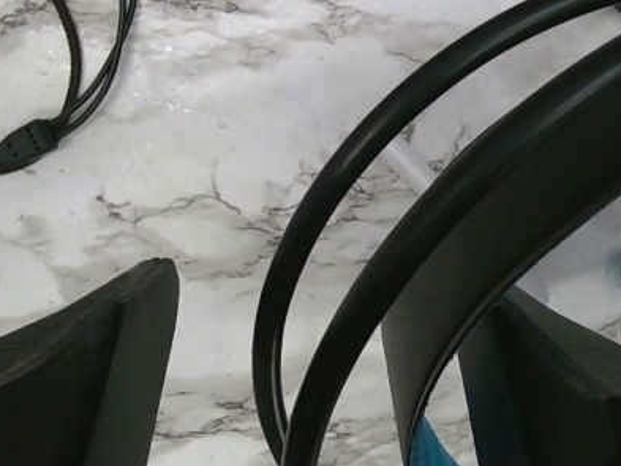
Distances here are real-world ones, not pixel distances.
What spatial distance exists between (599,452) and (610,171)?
0.126 ft

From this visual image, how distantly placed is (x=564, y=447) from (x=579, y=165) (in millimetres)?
38

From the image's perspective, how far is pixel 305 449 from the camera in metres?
0.103

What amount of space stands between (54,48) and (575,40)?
0.756 feet

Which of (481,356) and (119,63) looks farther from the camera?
(119,63)

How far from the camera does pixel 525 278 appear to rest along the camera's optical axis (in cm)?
30.4

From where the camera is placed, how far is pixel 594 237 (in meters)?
0.298

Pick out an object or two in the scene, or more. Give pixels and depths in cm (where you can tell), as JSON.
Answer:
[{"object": "black cable", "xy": [7, 142]}, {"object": "black headband", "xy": [495, 127], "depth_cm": 8.3}]

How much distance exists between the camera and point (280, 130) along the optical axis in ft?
0.918

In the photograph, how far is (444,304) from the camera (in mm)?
103

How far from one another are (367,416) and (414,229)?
26.1 centimetres

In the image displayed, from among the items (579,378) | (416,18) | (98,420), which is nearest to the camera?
(579,378)

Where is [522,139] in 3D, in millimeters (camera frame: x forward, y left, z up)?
(81, -28, 12)

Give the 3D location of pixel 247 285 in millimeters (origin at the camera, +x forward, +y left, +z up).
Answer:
(303, 30, -25)

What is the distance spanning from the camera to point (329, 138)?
281 mm

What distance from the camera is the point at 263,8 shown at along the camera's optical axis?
26.3cm

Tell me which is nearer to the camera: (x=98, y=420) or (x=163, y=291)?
(x=98, y=420)

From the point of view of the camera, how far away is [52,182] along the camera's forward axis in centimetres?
28.6
